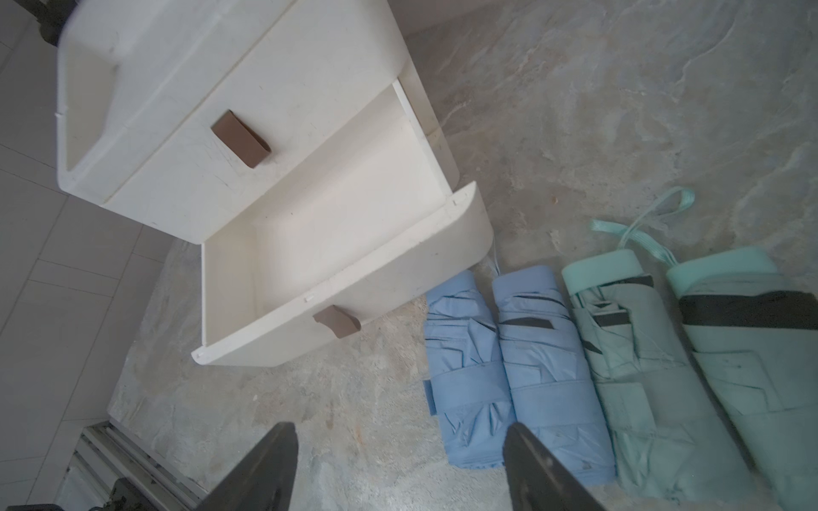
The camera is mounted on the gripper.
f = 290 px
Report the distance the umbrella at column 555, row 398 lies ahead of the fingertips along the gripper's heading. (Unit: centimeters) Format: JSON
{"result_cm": 9.1}

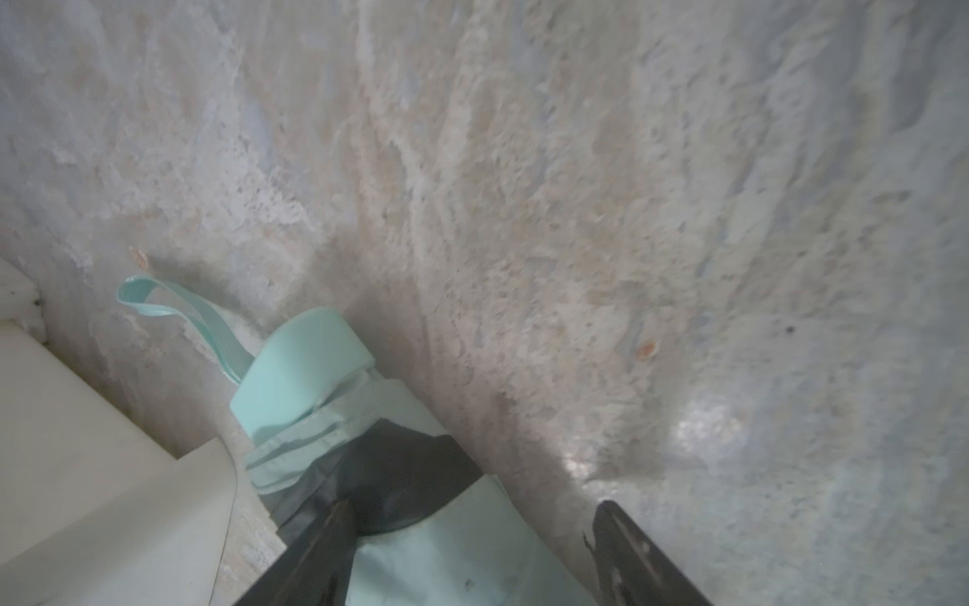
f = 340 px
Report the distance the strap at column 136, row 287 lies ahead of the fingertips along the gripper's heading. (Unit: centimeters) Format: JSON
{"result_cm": 7.5}

